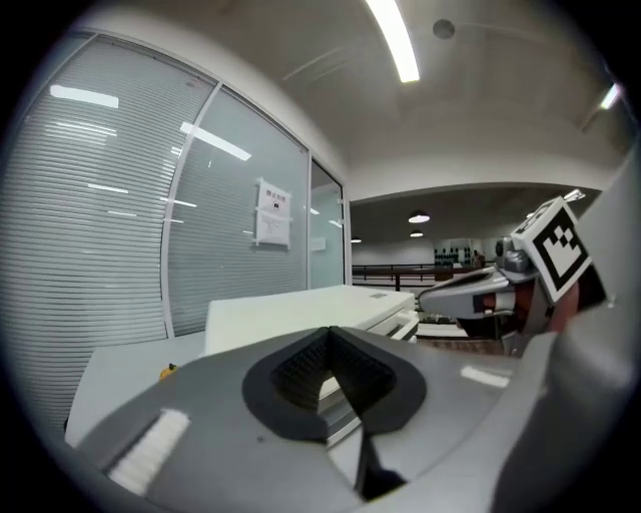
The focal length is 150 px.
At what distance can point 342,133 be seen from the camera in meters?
2.252

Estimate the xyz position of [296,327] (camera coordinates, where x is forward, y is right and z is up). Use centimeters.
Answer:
(18.6, -3.2, -9.7)

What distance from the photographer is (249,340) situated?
0.143 m

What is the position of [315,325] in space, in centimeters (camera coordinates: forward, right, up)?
(19.6, -0.7, -9.8)

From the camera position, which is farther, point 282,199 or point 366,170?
point 366,170

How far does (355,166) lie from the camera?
2345 millimetres

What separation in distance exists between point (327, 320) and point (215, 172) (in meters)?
0.979

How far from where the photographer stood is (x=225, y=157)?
29.56 inches

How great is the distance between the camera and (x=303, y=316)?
0.756 feet

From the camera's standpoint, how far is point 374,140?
7.093ft

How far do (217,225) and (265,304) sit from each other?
2.300 feet

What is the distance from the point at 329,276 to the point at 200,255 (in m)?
1.444

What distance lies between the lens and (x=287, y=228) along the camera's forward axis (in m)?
1.196

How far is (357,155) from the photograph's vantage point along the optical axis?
2.331 meters

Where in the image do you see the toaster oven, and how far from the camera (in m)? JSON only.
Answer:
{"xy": [299, 311], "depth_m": 0.252}

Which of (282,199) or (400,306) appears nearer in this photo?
(400,306)

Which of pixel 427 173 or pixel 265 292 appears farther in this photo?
pixel 427 173

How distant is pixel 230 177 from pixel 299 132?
1056 millimetres
